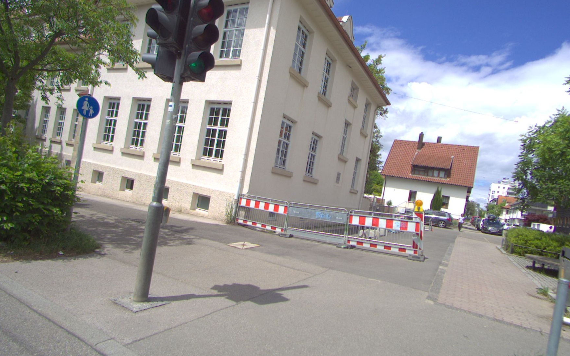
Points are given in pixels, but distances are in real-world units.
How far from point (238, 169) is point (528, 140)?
11.0m

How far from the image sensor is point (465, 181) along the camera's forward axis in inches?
1416

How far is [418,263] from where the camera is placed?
27.4 feet

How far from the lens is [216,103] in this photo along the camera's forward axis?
13436 millimetres

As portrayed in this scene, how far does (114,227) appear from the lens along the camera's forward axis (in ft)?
26.8

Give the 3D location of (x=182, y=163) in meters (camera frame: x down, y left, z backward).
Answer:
(-0.57, 4.34, -13.68)

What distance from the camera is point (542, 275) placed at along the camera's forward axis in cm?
980

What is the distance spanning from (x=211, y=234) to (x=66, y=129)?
73.2ft

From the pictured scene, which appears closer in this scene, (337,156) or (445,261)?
(445,261)

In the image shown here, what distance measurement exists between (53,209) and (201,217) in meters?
7.63

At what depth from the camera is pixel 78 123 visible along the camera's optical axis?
2036 cm

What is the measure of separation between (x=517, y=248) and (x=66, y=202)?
1714cm

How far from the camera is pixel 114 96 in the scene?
54.2 feet

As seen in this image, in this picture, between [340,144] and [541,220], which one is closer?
[340,144]

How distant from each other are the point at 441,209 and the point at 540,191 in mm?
20112

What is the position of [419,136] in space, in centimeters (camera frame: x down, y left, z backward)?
(-512, -1746, -4178)

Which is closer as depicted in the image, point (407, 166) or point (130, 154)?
point (130, 154)

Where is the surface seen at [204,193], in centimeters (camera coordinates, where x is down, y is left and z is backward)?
(60, 319, -1281)

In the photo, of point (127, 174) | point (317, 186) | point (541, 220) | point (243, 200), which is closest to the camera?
point (243, 200)

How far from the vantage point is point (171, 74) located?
3.74 m

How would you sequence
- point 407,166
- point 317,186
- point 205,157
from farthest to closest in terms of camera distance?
point 407,166, point 317,186, point 205,157

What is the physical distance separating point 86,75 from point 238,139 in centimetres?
568

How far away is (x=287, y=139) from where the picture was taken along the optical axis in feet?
46.6
